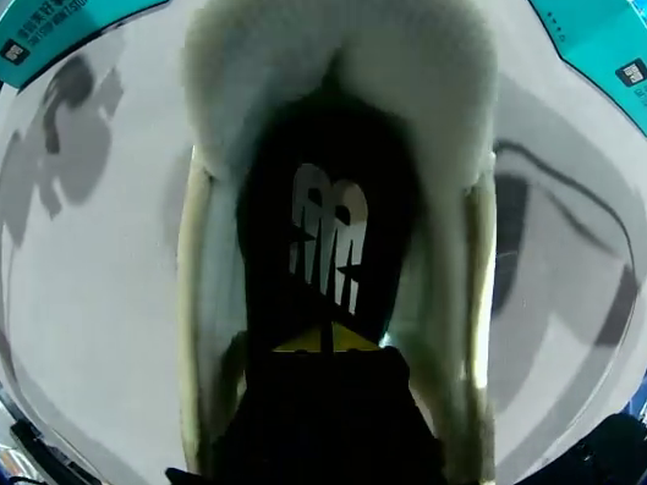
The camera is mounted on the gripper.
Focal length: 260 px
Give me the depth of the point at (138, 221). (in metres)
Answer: 0.135
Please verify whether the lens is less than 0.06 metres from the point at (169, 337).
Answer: No
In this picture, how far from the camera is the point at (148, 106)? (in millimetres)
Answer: 133
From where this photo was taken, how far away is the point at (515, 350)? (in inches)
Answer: 5.6
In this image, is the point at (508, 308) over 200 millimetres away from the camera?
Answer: No
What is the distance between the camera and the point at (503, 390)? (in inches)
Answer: 5.6
